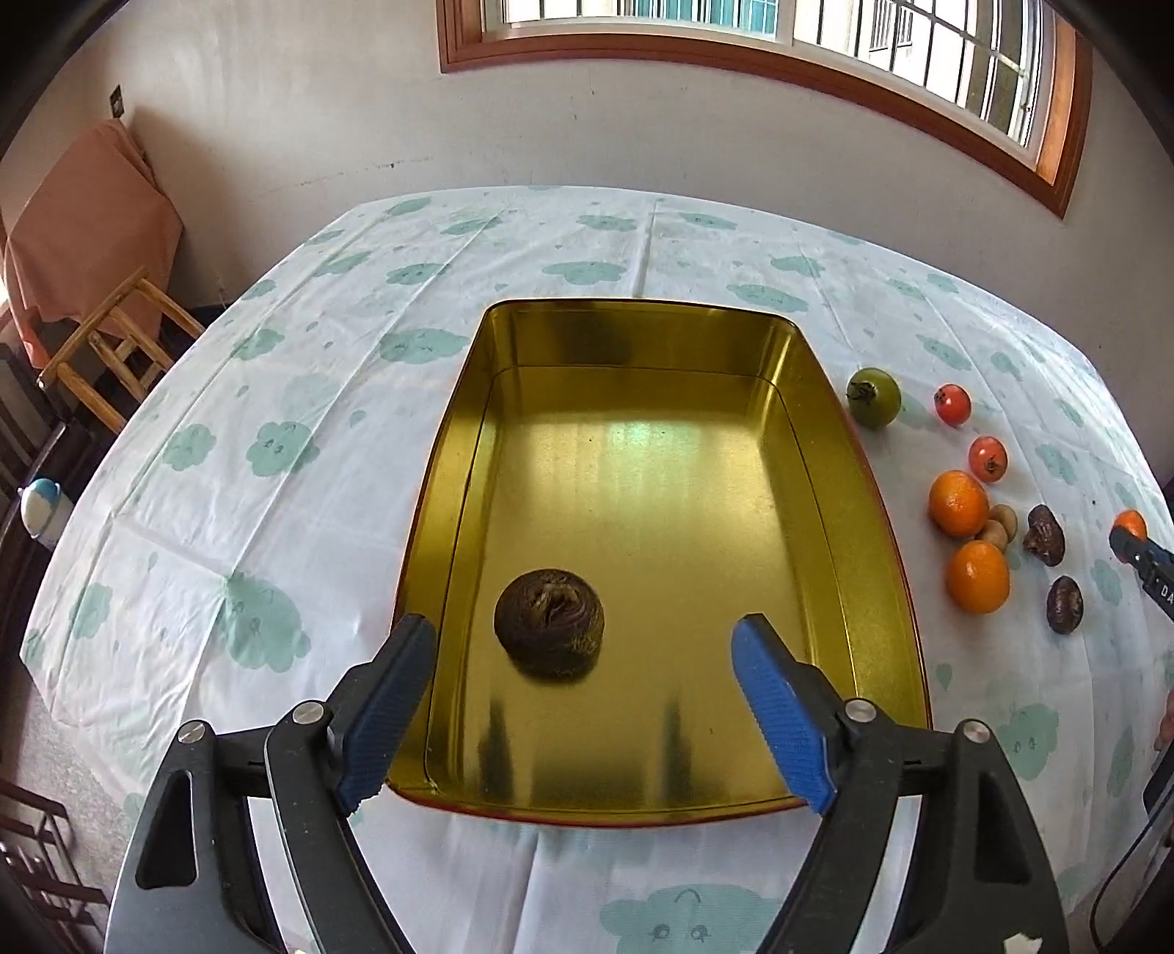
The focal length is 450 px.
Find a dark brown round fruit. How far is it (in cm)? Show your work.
Location: (548, 617)
Endpoints: (494, 623), (603, 623)
Size in the image = 603 - 494 = 109 px
True size: about 3.9 cm
Distance = focal length * true size / size in the image = 450 * 3.9 / 109 = 16.1 cm
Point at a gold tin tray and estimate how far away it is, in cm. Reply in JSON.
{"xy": [674, 455], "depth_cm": 22.9}
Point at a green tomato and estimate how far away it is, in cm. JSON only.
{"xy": [874, 395], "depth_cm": 22.6}
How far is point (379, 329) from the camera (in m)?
0.304
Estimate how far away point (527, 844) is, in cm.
12.6
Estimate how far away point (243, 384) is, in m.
0.277
